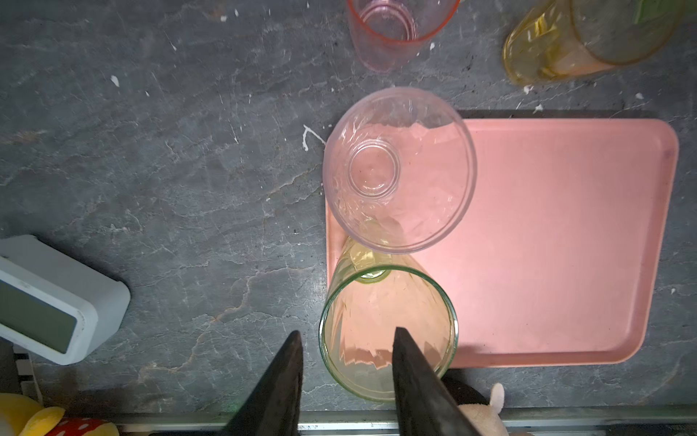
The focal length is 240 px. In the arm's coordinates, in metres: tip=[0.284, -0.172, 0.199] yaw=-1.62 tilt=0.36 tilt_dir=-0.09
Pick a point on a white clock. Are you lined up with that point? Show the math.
White clock: pixel (64, 305)
Where the gripper would land: (344, 292)
Gap right in the image ≈ -0.272 m
Gap up in the image ≈ -0.053 m
Image right, in the arm's axes = (cos(yaw), sin(yaw)) = (cos(-1.62), sin(-1.62)) = (-0.049, -0.999)
Image up, in the arm's axes = (-sin(yaw), cos(yaw)) = (0.999, -0.049)
Move = gap right * image right + gap up * image up = -0.272 * (-0.049, -0.999) + (-0.053) * (0.999, -0.049) = (-0.040, 0.274) m
Goal = tip + move = (0.284, -0.172) + (-0.040, 0.274) = (0.244, 0.102) m
Distance to move = sqrt((-0.040)^2 + 0.274^2) = 0.277 m
Lined up (within 0.02 m)? 0.277 >= 0.02, so no
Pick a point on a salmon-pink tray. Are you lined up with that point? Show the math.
Salmon-pink tray: pixel (543, 267)
Where the gripper would land: (344, 292)
Gap right in the image ≈ 0.237 m
Gap up in the image ≈ -0.036 m (measured in the arm's xy plane; from this camera angle, the point appears above the landing spot)
Image right, in the arm's axes = (cos(yaw), sin(yaw)) = (cos(-1.62), sin(-1.62)) = (-0.049, -0.999)
Image up, in the arm's axes = (-sin(yaw), cos(yaw)) = (0.999, -0.049)
Move = gap right * image right + gap up * image up = 0.237 * (-0.049, -0.999) + (-0.036) * (0.999, -0.049) = (-0.048, -0.235) m
Goal = tip + move = (0.284, -0.172) + (-0.048, -0.235) = (0.236, -0.407) m
Distance to move = sqrt((-0.048)^2 + (-0.235)^2) = 0.240 m
Lined up (within 0.02 m)? 0.240 >= 0.02, so no
